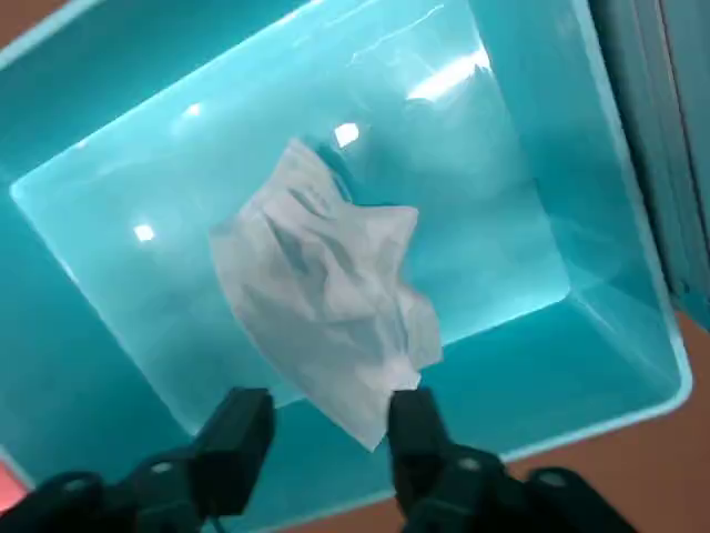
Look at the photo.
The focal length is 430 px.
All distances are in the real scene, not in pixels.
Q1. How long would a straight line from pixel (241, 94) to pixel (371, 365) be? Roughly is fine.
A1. Around 17 cm.

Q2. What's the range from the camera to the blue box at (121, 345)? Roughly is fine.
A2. Around 31 cm.

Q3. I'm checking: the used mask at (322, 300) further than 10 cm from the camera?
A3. Yes.

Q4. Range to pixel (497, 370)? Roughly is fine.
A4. Around 25 cm.

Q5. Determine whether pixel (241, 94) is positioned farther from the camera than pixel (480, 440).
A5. Yes.

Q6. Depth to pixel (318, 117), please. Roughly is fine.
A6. Around 25 cm.

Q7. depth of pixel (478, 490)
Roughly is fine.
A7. Around 9 cm.

